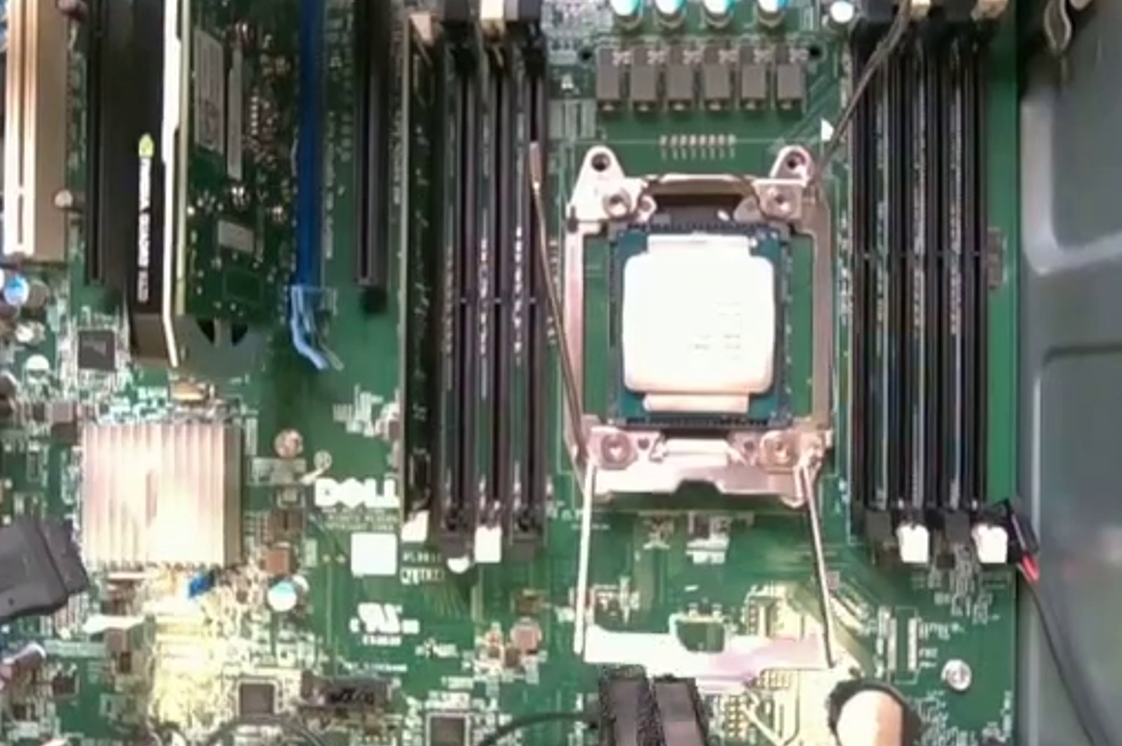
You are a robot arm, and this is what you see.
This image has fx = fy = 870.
### If the finned heatsink were knocked directly away from the cpu, would it slide toward the right or left edge of the picture?
Options: right | left
left

### To approach the finned heatsink from the side facing the cpu, do I come in from the left or right, in the camera view?
Options: right | left
right

### Reading the photo right to left like a line of Arabic text, do you come to the green motherboard seen at <358, 588> after or before the photo's centre?
Options: after | before
after

### If the image were mistakenly rotated a full 360 degrees, which side of centre would the green motherboard seen at <358, 588> land on, right or left?
Options: right | left
left

### If each object's y is its pixel distance from the top edge of the image, which is farther from zero, the finned heatsink or the cpu?
Options: the cpu | the finned heatsink
the finned heatsink

